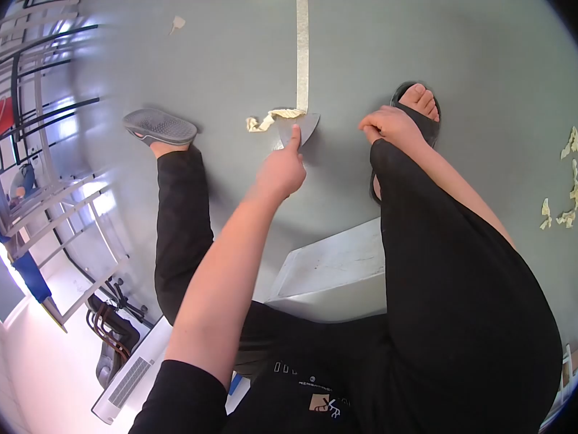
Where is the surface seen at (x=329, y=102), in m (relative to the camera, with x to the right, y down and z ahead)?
(0.088, -0.241, 0.420)

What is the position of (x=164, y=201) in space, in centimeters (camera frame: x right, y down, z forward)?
(-33.5, -4.1, 53.0)

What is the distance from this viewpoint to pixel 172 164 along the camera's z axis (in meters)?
0.530

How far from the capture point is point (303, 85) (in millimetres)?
412

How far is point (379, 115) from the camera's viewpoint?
305mm

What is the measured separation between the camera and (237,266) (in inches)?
11.36

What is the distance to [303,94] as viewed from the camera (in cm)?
42.6

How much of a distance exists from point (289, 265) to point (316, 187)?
22.6 centimetres

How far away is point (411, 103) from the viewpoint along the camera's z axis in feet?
1.067

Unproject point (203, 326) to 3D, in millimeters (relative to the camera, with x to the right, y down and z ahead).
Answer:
(-105, 137, 239)

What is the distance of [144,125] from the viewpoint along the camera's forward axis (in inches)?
19.13

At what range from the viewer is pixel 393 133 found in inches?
11.41

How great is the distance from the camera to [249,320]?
1.563ft
